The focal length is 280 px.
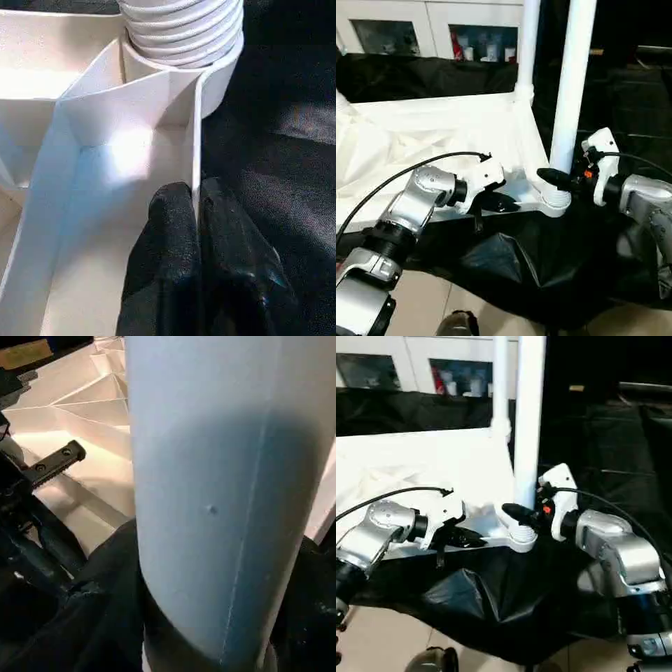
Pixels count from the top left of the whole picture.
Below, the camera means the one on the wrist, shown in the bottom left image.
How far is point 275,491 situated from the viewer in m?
0.05

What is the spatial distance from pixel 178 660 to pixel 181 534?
4.1 cm

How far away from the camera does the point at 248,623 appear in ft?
0.21

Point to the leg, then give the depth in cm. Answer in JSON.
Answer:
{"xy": [239, 475], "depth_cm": 4.7}

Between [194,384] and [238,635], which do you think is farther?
[238,635]

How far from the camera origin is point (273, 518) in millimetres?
51

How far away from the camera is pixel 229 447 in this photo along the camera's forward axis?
0.147 ft

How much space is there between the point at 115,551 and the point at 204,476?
0.04 m

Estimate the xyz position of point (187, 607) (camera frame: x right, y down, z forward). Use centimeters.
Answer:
(0.5, 2.4, 6.3)

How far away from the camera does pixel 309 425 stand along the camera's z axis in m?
0.04

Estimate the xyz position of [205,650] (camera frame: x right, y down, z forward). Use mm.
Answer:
(10, 37, 69)

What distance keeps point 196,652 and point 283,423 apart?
0.06 meters

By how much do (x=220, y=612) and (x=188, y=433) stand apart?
1.60 inches

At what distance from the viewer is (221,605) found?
6.1 centimetres

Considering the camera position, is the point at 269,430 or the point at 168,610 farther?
the point at 168,610

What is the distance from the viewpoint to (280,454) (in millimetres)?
45

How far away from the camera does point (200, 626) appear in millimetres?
65

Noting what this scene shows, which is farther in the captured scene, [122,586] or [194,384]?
[122,586]
